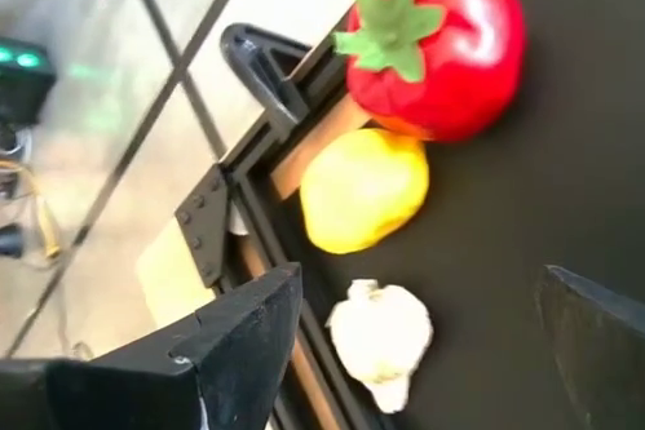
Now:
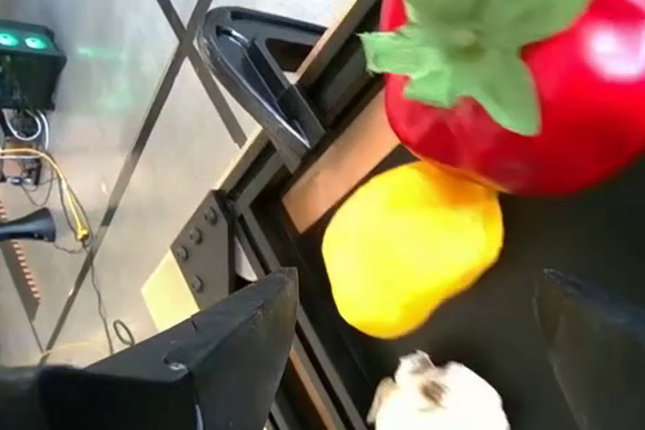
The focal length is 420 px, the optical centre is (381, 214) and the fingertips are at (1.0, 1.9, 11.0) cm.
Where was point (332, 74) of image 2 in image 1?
[315, 75]
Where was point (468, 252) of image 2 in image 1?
[404, 188]
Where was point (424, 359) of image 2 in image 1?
[372, 284]
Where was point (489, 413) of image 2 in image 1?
[417, 319]
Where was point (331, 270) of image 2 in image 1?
[305, 204]
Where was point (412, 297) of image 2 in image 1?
[364, 222]
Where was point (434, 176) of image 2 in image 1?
[381, 135]
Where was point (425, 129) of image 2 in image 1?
[371, 93]
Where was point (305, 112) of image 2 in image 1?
[296, 98]
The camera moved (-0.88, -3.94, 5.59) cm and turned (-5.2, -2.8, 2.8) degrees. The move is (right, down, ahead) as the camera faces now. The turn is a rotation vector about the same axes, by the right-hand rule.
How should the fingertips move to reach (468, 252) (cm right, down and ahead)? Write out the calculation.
Same point in image 1: (404, 188)
Lens distortion: small
Without the rotation = (404, 188) rotated by (5.2, 2.8, -2.8) degrees = (423, 148)
Disparity in y = 148 - 252 = -104 px
Pixels from centre = 148 - 214 = -66 px
Depth = (focal length · move down - pixels from centre · move ahead) / disparity = (420 · (-3.94) - (-66) · 5.59) / (-104) = (-1654.8 - (-368.94)) / (-104) = -1285.86 / (-104) = 12.4 cm
Right of the camera = (x - centre x) · depth / focal length = (468 - 381) · 12.4 / 420 = 2.6 cm
Down from the camera = (y - centre y) · depth / focal length = (252 - 214) · 12.4 / 420 = 1.1 cm
From the fingertips = (right, down, depth) - fingertips = (2.6, 1.1, 12.4) - (1.0, 1.9, 11.0) = (1.6, -0.8, 1.4) cm
Would closing now pinch that exact spot? no
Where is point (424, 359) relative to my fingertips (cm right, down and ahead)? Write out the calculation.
Same point in image 1: (372, 284)
Lens distortion: small
Without the rotation = (372, 284) rotated by (5.2, 2.8, -2.8) degrees = (395, 245)
Disparity in y = 245 - 359 = -114 px
Pixels from centre = 245 - 214 = 31 px
Depth = (focal length · move down - pixels from centre · move ahead) / disparity = (420 · (-3.94) - 31 · 5.59) / (-114) = (-1654.8 - 173.29) / (-114) = -1828.09 / (-114) = 16.0 cm
Right of the camera = (x - centre x) · depth / focal length = (424 - 381) · 16.0 / 420 = 1.6 cm
Down from the camera = (y - centre y) · depth / focal length = (359 - 214) · 16.0 / 420 = 5.5 cm
From the fingertips = (right, down, depth) - fingertips = (1.6, 5.5, 16.0) - (1.0, 1.9, 11.0) = (0.6, 3.6, 5.0) cm
Would closing now pinch that exact spot? no
